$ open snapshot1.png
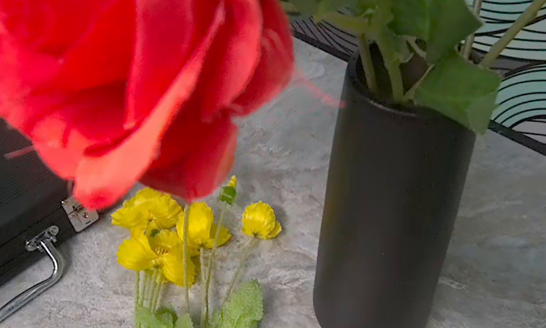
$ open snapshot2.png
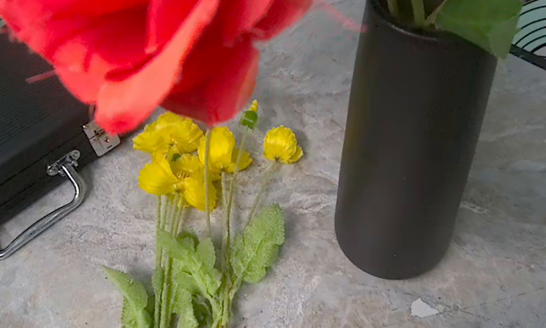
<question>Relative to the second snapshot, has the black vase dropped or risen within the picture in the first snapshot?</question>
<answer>dropped</answer>
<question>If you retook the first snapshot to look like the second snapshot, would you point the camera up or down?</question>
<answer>down</answer>
